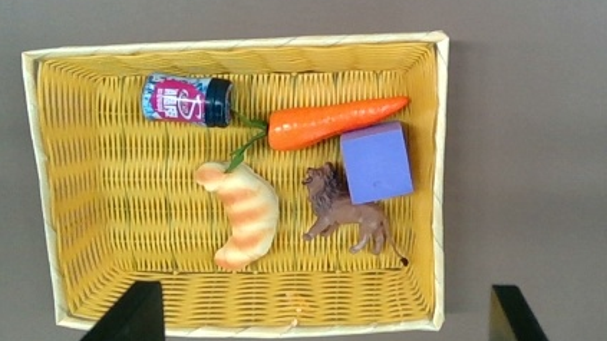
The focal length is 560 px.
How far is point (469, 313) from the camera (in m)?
0.61
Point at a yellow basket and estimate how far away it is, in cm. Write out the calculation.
Pixel: (52, 179)
Endpoints: (42, 196), (442, 182)
Apparent size = sqrt((442 - 42)**2 + (196 - 182)**2) = 400 px
Actual size ~ 38.3 cm
Distance = focal length * actual size / apparent size = 560 * 38.3 / 400 = 53.6 cm
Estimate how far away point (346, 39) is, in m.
0.50
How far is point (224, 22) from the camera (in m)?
0.56
